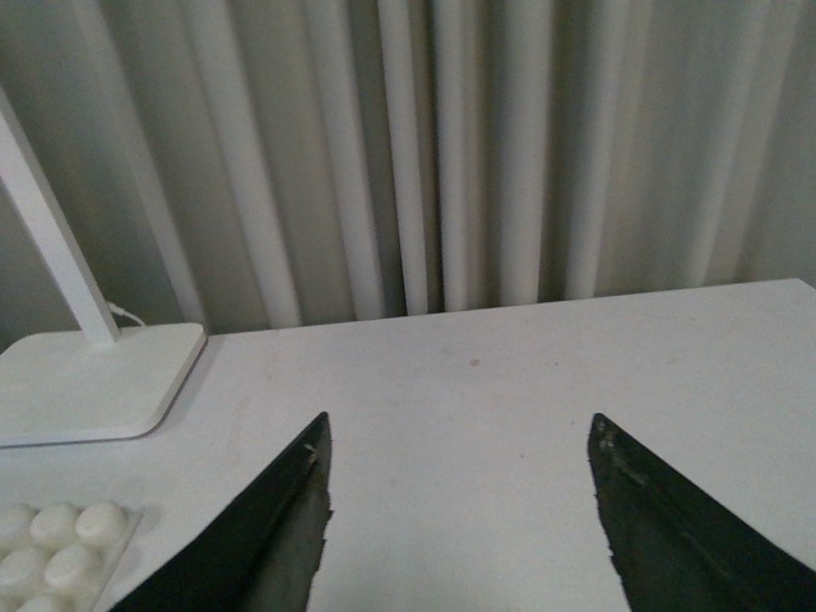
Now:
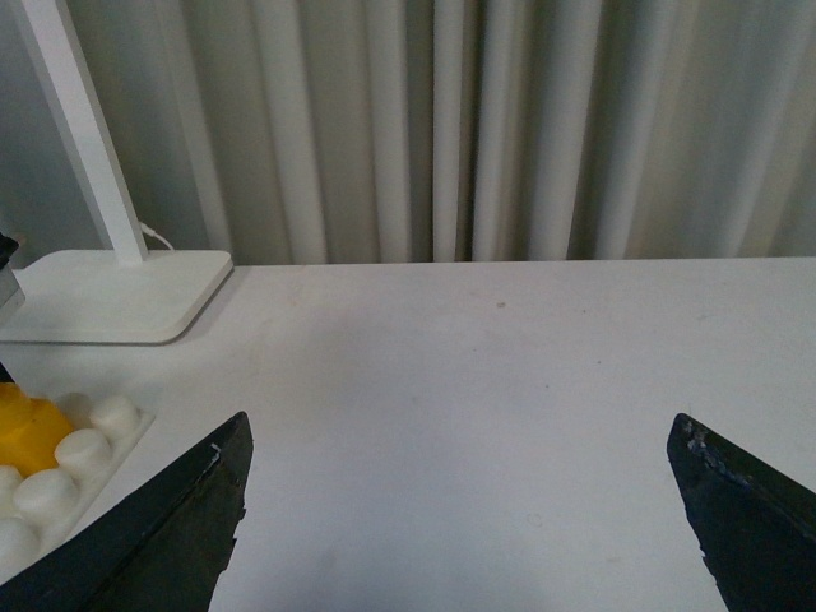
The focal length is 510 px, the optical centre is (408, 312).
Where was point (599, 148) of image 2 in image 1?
[559, 194]
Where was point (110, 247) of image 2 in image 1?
[79, 329]
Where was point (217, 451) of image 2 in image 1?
on the gripper
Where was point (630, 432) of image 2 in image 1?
hidden
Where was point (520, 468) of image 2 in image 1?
[499, 554]
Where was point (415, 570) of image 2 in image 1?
out of view
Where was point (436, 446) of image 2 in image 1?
[417, 535]
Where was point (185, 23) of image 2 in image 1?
[138, 106]
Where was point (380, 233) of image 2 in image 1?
[352, 290]
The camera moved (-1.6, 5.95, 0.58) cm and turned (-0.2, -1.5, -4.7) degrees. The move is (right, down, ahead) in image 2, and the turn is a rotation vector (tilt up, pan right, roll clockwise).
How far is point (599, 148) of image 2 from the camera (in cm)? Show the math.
In image 1: (559, 194)
Lens distortion: small
With the camera's turn undone = (559, 194) rotated by (0.2, 1.5, 4.7) degrees = (583, 205)
Shift in y = 205 − 148 = 57 px
Pixels from centre = 205 − 312 = -107 px
Depth = (focal length × move down − pixels from centre × move ahead) / shift = (510 × 5.95 − (-107) × 0.58) / 57 = (3034.5 − (-62.06)) / 57 = 3096.56 / 57 = 54.3 cm
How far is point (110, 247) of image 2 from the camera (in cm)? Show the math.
In image 1: (79, 329)
Lens distortion: small
With the camera's turn undone = (79, 329) rotated by (0.2, 1.5, 4.7) degrees = (97, 301)
Shift in y = 301 − 247 = 54 px
Pixels from centre = 301 − 312 = -11 px
Depth = (focal length × move down − pixels from centre × move ahead) / shift = (510 × 5.95 − (-11) × 0.58) / 54 = (3034.5 − (-6.38)) / 54 = 3040.88 / 54 = 56.3 cm
